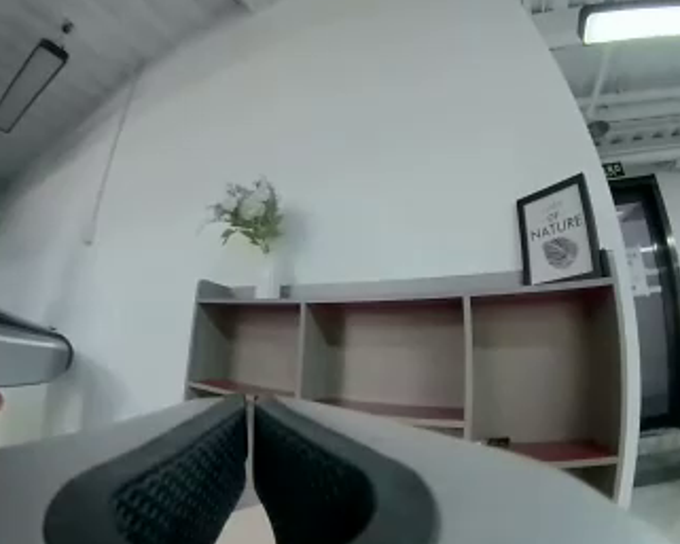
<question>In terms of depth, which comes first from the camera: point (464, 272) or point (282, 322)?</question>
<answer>point (464, 272)</answer>
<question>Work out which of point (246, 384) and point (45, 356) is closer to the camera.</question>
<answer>point (45, 356)</answer>
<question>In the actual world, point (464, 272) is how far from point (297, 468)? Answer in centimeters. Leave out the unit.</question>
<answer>70.6</answer>
